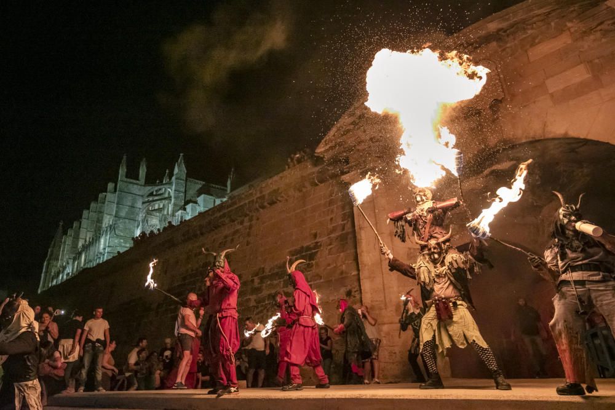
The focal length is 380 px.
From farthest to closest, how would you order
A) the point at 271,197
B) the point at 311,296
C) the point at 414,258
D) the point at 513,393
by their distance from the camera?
the point at 271,197 > the point at 414,258 > the point at 311,296 > the point at 513,393

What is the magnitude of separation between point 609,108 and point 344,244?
217 inches

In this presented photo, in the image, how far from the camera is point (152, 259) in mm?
16453

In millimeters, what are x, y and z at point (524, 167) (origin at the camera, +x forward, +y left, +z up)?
(3662, -2112, 365)

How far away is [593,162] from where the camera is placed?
7344 millimetres

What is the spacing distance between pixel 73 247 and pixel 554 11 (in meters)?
60.0

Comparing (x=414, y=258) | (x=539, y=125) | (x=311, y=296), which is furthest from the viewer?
(x=414, y=258)

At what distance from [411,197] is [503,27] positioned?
11.7 feet

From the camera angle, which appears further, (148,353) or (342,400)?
(148,353)

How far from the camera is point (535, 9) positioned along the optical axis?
254 inches

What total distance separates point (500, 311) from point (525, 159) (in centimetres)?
425

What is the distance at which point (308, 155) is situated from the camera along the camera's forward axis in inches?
420

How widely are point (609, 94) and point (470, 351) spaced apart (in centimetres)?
600

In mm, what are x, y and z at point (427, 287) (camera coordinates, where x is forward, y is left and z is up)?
(3859, -1228, -846)

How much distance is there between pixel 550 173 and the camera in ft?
25.7

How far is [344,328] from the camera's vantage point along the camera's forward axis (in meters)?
6.62

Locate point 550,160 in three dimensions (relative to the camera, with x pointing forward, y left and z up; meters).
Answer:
(7.27, -4.70, 0.87)

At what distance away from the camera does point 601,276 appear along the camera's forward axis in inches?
115

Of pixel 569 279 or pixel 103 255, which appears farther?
pixel 103 255

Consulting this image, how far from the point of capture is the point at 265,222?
38.3 ft

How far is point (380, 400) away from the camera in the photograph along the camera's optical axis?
300 cm

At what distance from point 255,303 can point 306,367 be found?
2688 mm
